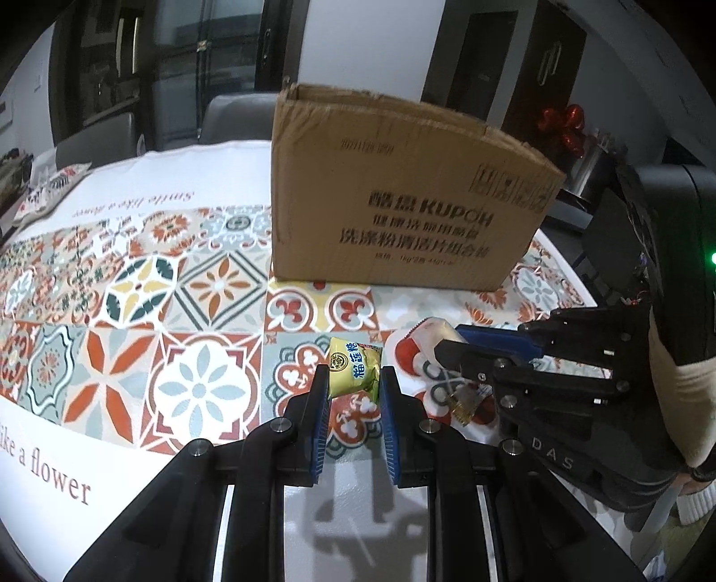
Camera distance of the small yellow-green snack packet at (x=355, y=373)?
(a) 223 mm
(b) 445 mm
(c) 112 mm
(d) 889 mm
c
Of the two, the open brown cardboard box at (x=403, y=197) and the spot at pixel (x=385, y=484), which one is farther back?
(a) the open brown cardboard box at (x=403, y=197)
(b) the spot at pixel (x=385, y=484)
a
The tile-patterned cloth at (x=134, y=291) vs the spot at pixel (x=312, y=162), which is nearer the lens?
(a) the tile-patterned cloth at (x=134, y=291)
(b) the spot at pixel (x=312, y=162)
b
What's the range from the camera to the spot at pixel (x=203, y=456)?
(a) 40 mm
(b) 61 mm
b
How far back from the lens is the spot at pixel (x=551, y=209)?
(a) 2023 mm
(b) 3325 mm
a
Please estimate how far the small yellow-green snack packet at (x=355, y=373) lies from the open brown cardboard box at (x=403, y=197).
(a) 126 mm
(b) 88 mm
a
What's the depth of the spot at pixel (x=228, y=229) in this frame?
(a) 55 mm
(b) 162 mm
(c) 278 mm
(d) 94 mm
c
